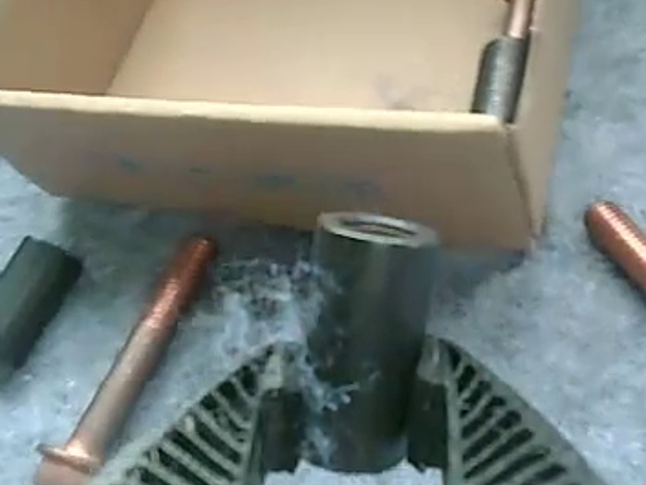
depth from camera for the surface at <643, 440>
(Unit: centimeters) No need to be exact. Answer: 17 cm
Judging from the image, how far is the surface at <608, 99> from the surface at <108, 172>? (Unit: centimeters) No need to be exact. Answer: 14 cm
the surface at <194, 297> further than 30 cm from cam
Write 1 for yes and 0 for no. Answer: 0
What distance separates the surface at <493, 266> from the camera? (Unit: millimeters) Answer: 204 mm
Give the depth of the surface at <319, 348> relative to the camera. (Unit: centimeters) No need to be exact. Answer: 11 cm
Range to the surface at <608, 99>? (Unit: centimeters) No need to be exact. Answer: 21 cm
